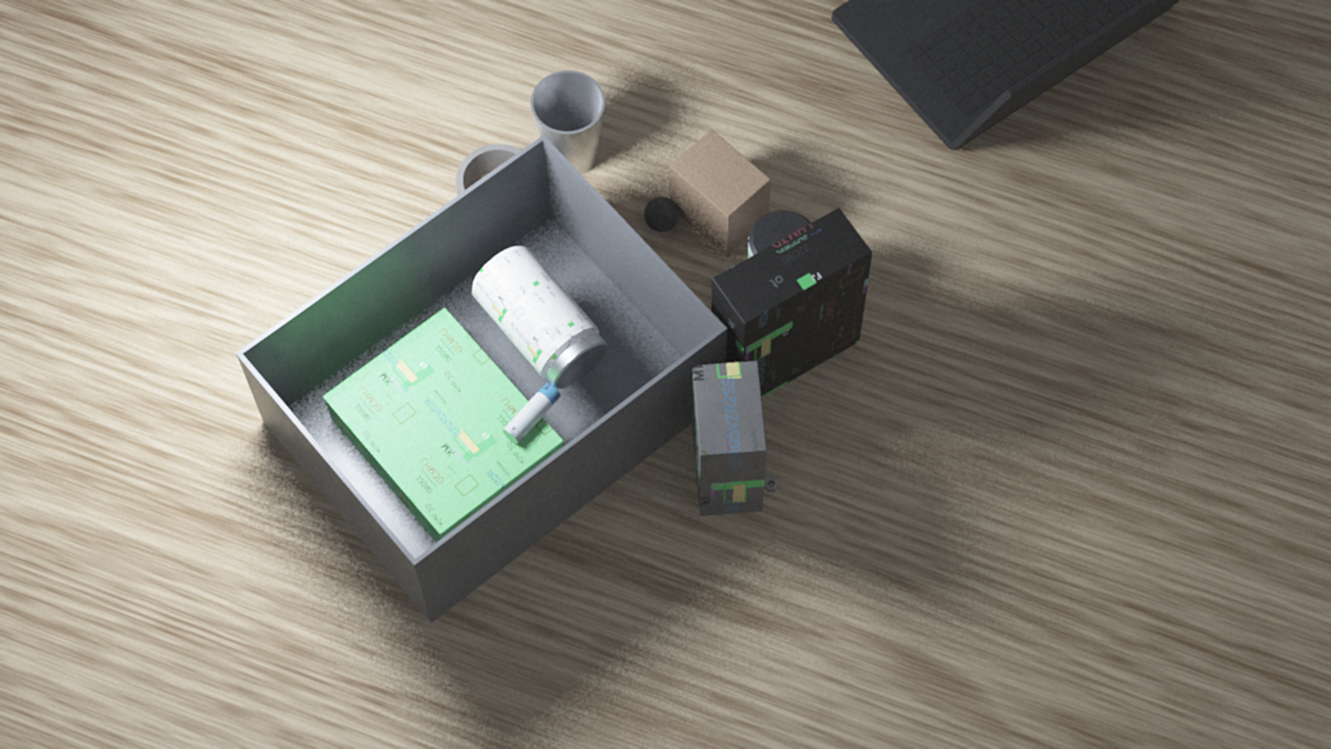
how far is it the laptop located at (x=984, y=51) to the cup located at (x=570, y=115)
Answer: Estimated: 0.5 m.
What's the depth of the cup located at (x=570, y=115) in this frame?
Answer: About 2.7 m.
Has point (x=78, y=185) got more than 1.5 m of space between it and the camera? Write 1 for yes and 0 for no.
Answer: 1
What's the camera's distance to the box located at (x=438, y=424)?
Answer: About 2.5 m from the camera.
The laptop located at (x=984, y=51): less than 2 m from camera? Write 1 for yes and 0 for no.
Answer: 0
